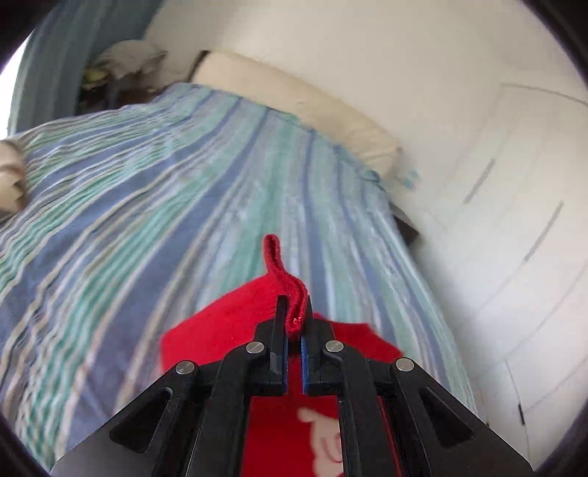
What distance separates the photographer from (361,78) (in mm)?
1302

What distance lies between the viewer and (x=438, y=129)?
1448 mm

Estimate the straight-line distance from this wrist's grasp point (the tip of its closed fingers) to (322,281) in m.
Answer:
0.408

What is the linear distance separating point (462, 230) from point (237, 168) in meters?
1.677

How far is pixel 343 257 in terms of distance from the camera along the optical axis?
2.200 feet

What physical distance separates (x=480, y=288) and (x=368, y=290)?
1.166m

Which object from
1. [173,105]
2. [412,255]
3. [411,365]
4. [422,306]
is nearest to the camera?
[411,365]

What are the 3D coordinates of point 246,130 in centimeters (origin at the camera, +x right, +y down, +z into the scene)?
(-24.4, -63.3, 112.8)

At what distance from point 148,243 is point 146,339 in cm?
18.8

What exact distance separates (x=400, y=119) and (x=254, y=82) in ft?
3.748

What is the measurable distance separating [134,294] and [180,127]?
3.067 feet

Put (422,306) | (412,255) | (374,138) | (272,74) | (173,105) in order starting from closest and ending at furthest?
(422,306), (173,105), (272,74), (374,138), (412,255)

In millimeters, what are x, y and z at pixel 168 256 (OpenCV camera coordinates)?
(-221, 22, 369)

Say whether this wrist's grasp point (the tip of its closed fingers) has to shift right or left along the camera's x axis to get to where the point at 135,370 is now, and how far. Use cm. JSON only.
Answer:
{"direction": "left", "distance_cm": 19.5}

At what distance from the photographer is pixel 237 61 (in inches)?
46.71

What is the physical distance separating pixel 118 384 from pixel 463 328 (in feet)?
5.485

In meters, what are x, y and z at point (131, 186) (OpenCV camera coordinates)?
(-0.388, -0.142, 0.443)

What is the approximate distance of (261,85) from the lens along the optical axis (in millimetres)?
1249

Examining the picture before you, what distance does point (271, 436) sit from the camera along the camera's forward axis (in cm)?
21.7

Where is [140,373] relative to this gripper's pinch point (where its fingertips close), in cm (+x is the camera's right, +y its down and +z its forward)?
(-18.9, 12.8, 7.4)

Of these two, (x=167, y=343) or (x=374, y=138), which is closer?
(x=167, y=343)

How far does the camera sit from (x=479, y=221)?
127.0 cm

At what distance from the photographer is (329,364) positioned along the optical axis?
0.073 metres

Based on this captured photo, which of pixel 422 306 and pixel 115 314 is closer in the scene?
pixel 115 314

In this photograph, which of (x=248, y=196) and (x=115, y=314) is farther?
(x=248, y=196)

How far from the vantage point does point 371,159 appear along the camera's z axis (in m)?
1.513

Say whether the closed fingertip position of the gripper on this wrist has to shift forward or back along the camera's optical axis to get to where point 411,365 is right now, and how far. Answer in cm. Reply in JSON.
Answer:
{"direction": "back", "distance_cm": 6.7}
